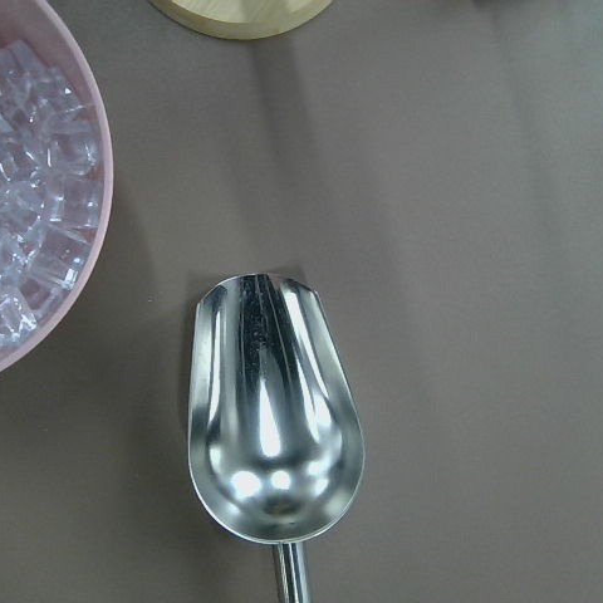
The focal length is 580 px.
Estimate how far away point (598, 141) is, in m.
0.35
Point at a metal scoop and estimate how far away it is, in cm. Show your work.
Position in the image: (277, 445)
Opposite edges: (189, 438), (362, 438)
Apparent size = 362 - 189 = 173 px
Actual size ≈ 9.6 cm
Depth = focal length · actual size / apparent size = 580 · 9.6 / 173 = 32.2 cm
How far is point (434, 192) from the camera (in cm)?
35.0
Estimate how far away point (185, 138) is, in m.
0.34
